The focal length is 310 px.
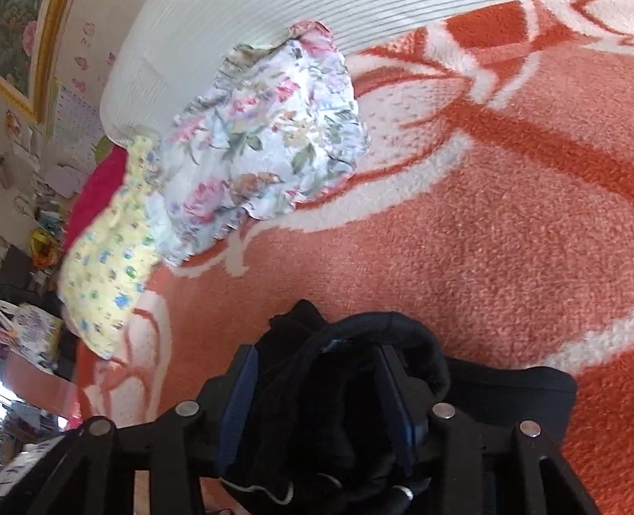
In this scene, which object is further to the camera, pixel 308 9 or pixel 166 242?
pixel 166 242

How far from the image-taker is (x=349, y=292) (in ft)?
0.851

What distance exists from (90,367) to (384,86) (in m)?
0.913

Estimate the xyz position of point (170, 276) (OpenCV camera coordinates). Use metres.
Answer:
(-0.290, 0.035, 0.556)

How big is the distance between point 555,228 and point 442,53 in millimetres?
312

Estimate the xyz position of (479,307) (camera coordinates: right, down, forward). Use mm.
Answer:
(102, 30, 171)

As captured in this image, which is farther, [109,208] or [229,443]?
[109,208]

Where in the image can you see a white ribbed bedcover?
[317, 0]

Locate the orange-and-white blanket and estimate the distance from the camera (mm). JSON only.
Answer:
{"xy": [540, 218], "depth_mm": 164}

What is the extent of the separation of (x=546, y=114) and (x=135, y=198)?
75.5cm

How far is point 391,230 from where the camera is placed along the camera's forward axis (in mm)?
264

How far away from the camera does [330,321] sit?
256mm

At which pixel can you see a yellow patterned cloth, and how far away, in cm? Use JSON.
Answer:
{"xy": [113, 263], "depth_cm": 54.3}

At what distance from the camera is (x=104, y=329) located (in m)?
0.529

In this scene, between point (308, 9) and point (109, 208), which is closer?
point (308, 9)

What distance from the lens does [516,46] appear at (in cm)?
26.6

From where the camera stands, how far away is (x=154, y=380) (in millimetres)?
413

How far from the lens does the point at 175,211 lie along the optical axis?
0.519 metres

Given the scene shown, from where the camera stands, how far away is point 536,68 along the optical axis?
22.2 centimetres

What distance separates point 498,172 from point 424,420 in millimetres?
212
